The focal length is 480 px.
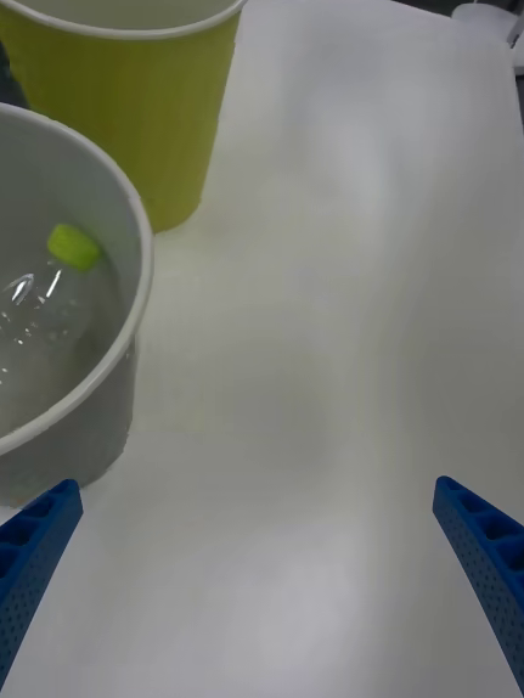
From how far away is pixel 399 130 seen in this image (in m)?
0.683

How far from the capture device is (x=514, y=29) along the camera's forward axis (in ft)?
7.036

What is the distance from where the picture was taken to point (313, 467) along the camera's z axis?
1.441ft

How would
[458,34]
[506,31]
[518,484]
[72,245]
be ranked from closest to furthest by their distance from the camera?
[72,245], [518,484], [458,34], [506,31]

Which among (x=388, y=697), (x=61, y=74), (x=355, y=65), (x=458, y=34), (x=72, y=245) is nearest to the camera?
(x=72, y=245)

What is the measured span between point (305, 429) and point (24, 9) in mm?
380

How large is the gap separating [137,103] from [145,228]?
17.6 cm

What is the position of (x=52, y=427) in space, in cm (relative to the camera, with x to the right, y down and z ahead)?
(-8.7, 3.3, 19.9)

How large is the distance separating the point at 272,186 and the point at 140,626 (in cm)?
48.4

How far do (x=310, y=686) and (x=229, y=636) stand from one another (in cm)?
7.2

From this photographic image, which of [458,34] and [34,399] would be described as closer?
[34,399]

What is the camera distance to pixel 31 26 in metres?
0.308

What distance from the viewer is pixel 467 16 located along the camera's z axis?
2303 mm

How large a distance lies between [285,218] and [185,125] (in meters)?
0.188

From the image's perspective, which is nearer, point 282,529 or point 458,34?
point 282,529

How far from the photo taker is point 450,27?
833 millimetres

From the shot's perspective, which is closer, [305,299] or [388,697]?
[388,697]

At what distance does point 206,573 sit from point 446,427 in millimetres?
272

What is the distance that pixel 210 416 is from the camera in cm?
44.4

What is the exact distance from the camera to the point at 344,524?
1.379 feet

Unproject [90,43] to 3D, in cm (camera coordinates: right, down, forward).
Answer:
(-11.1, -19.9, 31.0)

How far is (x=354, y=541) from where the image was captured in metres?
0.415

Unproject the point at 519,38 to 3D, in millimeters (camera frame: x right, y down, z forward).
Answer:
(1232, -1485, 2289)
